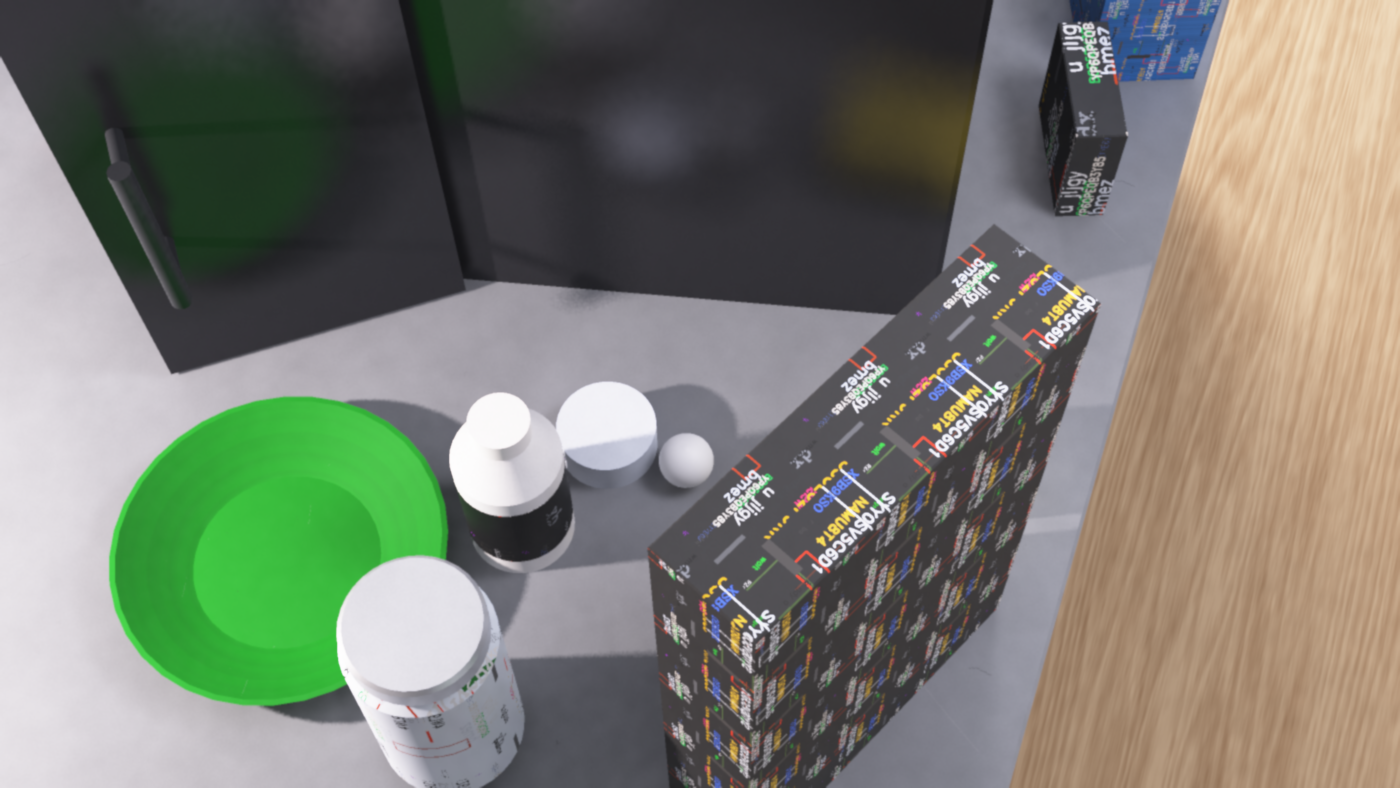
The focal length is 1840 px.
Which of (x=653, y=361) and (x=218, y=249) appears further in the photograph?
(x=653, y=361)

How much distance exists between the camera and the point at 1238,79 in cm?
207.3

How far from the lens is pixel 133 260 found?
926 mm

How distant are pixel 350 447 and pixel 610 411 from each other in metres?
0.14

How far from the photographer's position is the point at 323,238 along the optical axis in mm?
962

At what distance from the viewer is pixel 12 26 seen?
0.77 metres

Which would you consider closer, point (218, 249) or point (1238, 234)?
point (218, 249)

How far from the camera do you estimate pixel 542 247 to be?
1.01 m

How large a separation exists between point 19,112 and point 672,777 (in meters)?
0.59

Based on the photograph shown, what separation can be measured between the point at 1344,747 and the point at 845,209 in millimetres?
1002

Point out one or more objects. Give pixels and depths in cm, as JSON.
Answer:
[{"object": "cylinder", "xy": [607, 435], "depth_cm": 97.8}, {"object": "jar", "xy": [431, 672], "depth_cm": 79.0}]

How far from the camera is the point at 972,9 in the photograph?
0.81m

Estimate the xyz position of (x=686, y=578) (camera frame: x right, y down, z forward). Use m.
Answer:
(-0.005, 0.064, 0.636)

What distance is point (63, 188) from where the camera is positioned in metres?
1.09

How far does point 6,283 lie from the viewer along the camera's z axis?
3.463 ft

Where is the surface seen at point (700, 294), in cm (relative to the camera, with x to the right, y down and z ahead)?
(0.0, -5.6, 104.1)

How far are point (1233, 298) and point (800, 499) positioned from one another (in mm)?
1394
